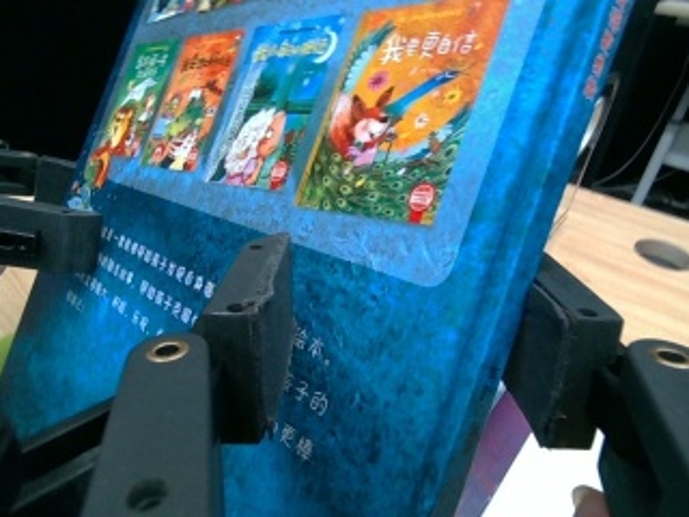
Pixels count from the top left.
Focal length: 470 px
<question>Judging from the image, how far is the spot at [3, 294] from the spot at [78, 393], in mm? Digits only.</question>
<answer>222</answer>
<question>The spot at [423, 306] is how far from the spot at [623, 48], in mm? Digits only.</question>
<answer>1645</answer>
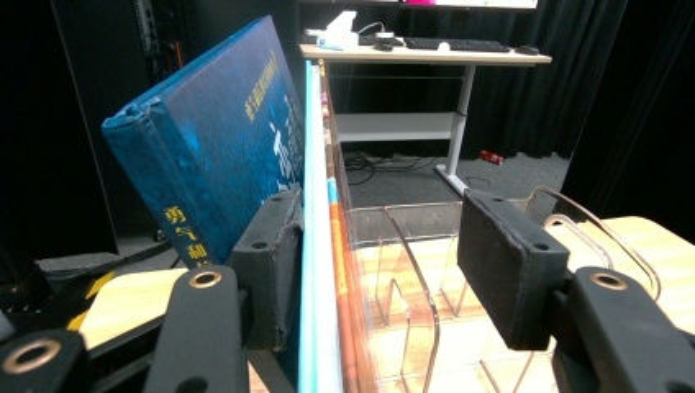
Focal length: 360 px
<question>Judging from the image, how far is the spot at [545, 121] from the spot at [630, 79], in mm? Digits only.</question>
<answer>1202</answer>
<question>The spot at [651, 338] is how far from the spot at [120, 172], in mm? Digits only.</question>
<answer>1565</answer>
